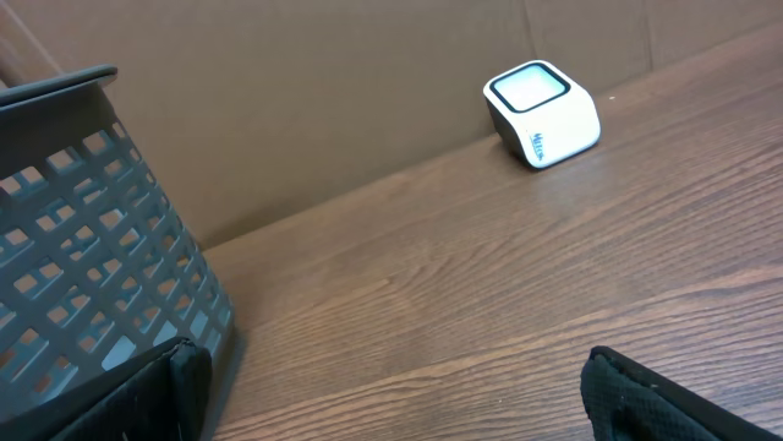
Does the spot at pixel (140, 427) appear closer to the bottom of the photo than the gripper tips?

Yes.

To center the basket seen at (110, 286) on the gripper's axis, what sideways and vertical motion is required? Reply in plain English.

To center the basket seen at (110, 286) on the tool axis, the gripper moves 0.189 meters to the left and 0.082 meters down.

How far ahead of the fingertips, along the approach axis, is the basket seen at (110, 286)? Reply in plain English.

The approach depth from the fingertips to the basket seen at (110, 286) is about 0.147 meters.

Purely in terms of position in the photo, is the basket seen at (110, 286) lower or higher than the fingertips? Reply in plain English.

The basket seen at (110, 286) is higher in the photo.

